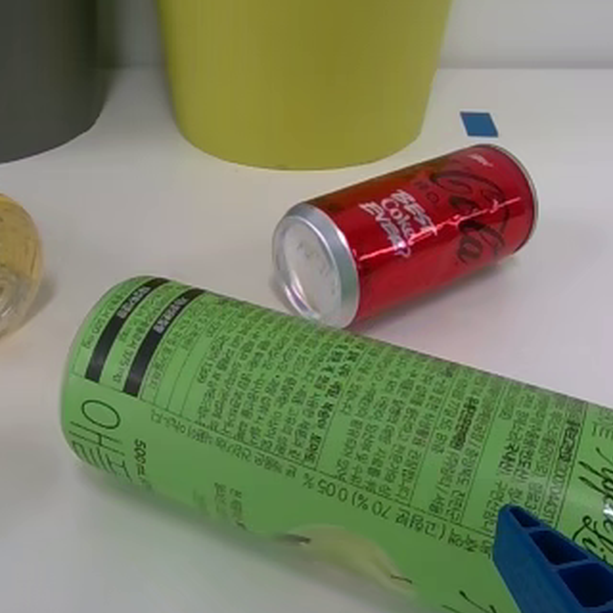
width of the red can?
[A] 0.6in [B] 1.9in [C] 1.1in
B

